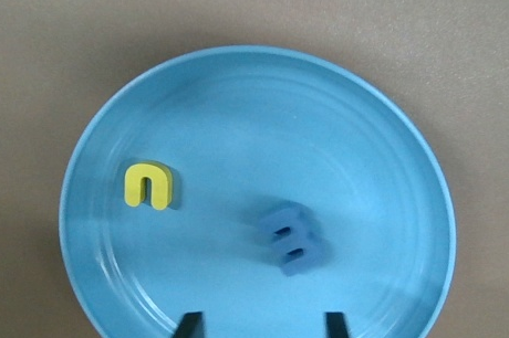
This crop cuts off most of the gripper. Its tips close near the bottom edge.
The side of the gripper that the blue plate at pixel 401,175 is on is the right.
The camera depth at the blue plate at pixel 401,175 is 8 inches.
The vertical component of the blue plate at pixel 401,175's offset from the gripper axis, in the wrist image, is 2 inches up.
